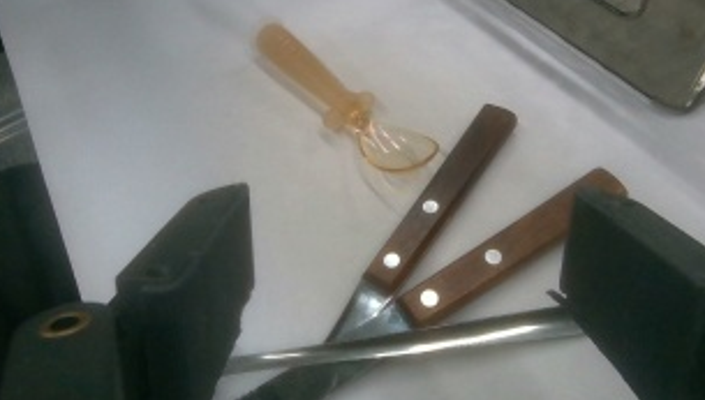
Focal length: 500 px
Prompt: Determine the distance from the surface at [199, 352] to the surface at [599, 158].
Response: 7.4 inches.

Prompt: If I drew a straight line from the surface at [472, 391] to the surface at [45, 269], how long would it be?
Response: 9.6 inches.

Prompt: the surface at [599, 158] vs the surface at [525, 341], which is further away
Response: The surface at [599, 158].

Prompt: the depth at the surface at [45, 269]?
Response: 11.1 inches.

Prompt: is the surface at [486, 368] closer than 2.6 inches to the camera
Return a boolean.
Response: False

Prompt: By how much does the camera's distance to the surface at [472, 391] exceed its distance to the surface at [199, 352]?
Response: 3.4 inches.

Prompt: how far away is the surface at [343, 294] from the camera in this shot
Response: 7.3 inches.

